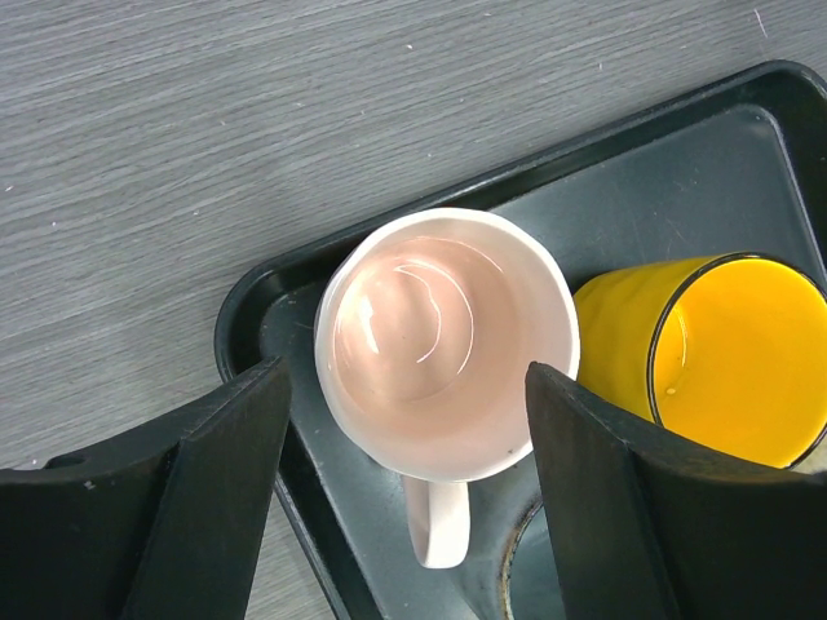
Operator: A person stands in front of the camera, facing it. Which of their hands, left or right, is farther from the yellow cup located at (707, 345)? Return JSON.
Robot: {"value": "right"}
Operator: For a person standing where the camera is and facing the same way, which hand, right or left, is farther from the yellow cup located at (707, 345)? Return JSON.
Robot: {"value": "left"}
